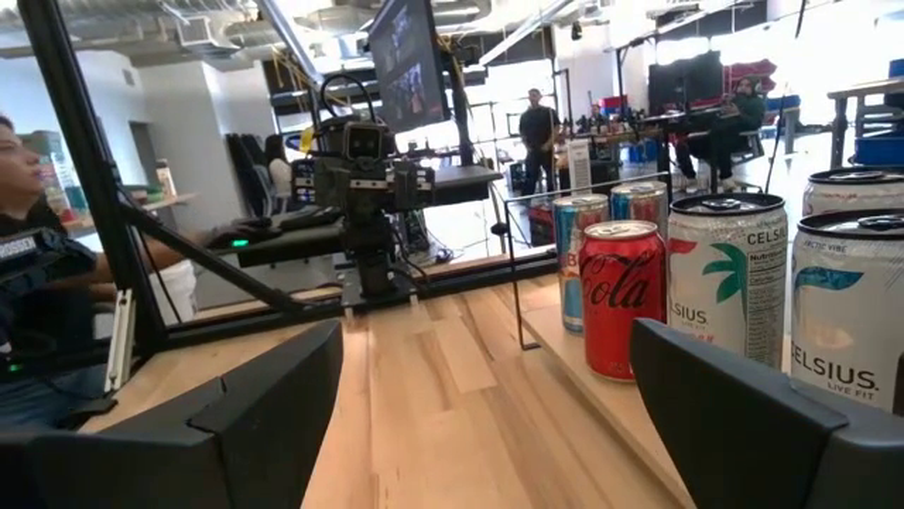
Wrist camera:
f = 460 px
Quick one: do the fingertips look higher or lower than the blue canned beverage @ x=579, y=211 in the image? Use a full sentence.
In the image, the fingertips appear lower than the blue canned beverage @ x=579, y=211.

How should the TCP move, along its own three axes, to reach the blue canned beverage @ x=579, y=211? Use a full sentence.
The gripper should go 4.4 inches to the right, 2.2 inches down and 12.7 inches forward.

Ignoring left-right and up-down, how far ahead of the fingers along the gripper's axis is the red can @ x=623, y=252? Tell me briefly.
8.7 inches along the approach axis.

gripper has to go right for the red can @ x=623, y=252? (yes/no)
Yes

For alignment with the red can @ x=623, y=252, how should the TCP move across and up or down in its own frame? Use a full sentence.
The gripper should go 4.7 inches to the right and 2.3 inches down.

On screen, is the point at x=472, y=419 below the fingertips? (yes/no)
Yes.

